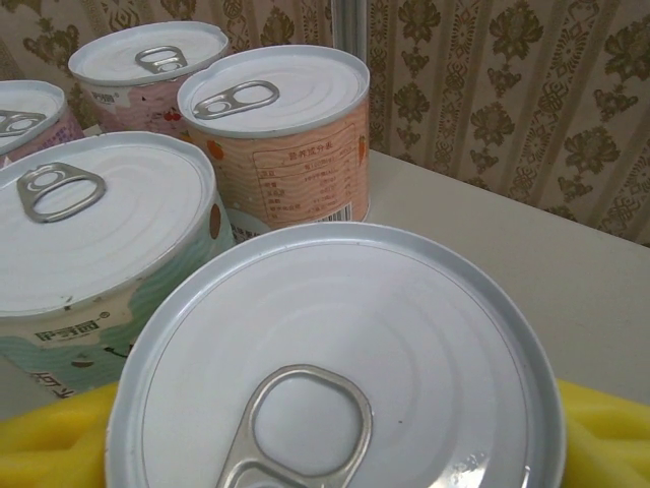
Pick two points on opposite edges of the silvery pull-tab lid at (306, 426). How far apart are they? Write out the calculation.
Physical size ≈ 2.2 cm
Opposite edges: (239, 426), (371, 426)
Size in the image = 371 - 239 = 132 px
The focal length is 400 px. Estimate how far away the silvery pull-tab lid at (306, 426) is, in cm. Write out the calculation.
Distance from the camera = focal length * physical size / size in the image = 400 * 2.2 / 132 = 6.7 cm
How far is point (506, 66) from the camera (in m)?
0.55
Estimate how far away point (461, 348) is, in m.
0.07
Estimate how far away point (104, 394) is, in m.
0.08
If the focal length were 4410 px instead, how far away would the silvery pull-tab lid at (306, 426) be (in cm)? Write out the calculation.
Distance from the camera = focal length * physical size / size in the image = 4410 * 2.2 / 132 = 73.5 cm
